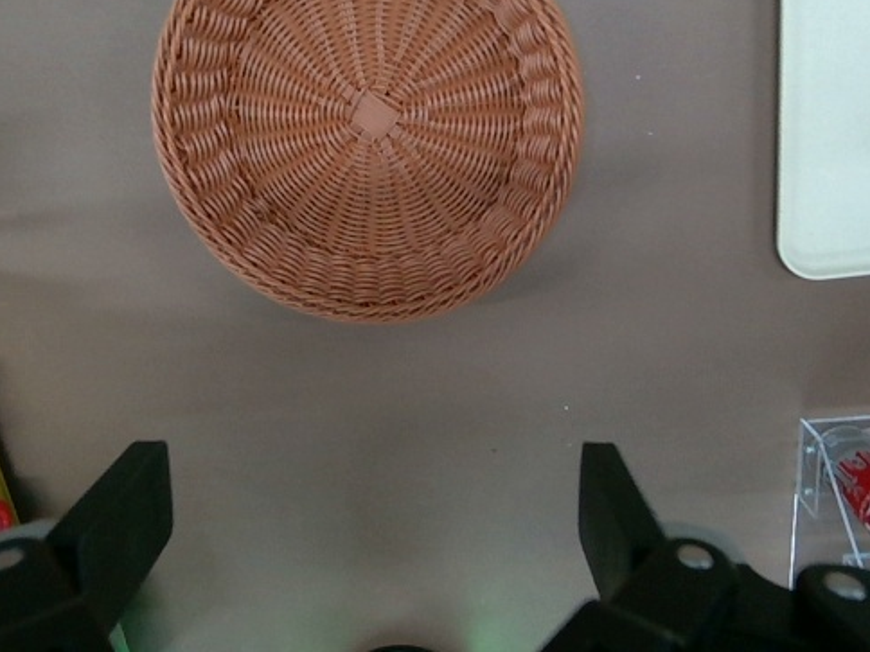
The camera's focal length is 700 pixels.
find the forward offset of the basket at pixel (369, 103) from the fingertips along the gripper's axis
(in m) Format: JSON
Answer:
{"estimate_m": 0.362}
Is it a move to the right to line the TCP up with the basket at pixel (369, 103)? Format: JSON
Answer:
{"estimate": false}
